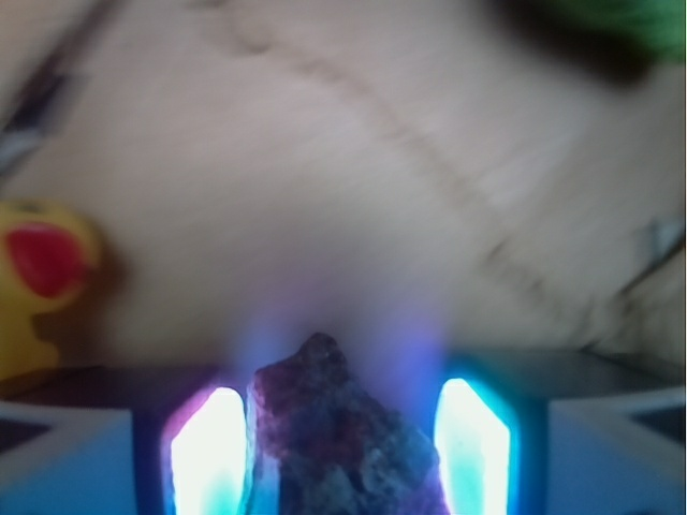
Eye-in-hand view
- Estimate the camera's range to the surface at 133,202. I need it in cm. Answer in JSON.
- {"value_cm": 6.2}
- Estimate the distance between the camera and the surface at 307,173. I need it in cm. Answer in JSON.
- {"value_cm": 6.0}
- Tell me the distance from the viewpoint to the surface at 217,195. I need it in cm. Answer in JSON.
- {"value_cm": 6.2}
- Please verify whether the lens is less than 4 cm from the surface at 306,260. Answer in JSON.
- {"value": false}
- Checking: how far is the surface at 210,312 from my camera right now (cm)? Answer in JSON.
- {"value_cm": 6.4}
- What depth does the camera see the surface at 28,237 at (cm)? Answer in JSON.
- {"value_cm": 6.1}
